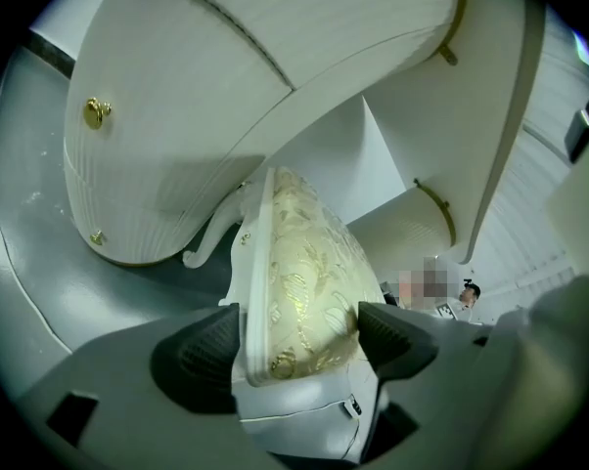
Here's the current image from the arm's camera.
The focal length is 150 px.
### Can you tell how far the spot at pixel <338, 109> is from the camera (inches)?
17.7

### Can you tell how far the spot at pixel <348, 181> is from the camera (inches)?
25.6

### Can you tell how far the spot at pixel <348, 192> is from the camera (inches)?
26.3

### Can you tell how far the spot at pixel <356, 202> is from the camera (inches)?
27.7

